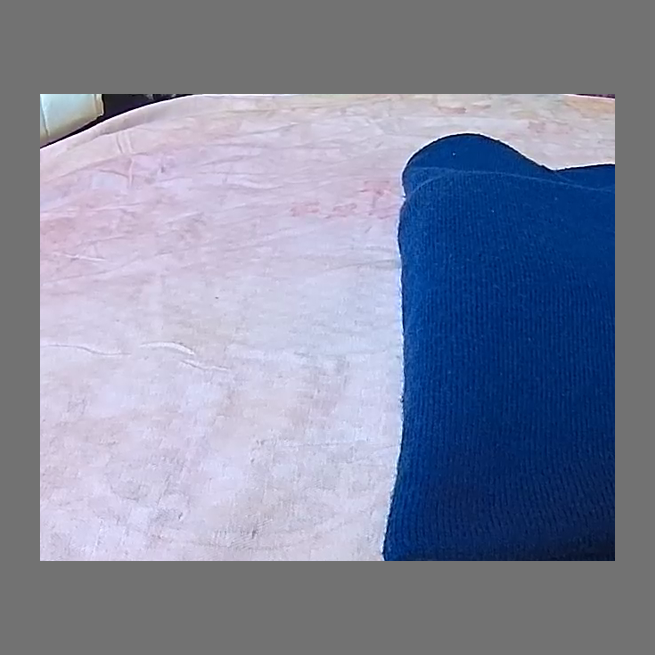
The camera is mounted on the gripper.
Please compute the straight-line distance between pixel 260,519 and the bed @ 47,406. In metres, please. About 0.105 m, straight-line.
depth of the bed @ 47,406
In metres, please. Roughly 0.227 m from the viewpoint.
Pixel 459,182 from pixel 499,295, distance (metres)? It's about 0.094 m.
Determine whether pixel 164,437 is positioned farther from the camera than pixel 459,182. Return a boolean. false
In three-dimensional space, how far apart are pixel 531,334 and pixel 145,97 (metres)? About 0.749 m apart.
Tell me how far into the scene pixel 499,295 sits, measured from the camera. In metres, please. Close to 0.195 m.
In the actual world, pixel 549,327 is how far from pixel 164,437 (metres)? 0.119 m or so.
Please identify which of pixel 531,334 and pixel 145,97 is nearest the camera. Pixel 531,334 is nearer.
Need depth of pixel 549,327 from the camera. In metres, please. It's roughly 0.180 m from the lens.
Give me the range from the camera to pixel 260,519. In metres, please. I'd estimate 0.168 m.
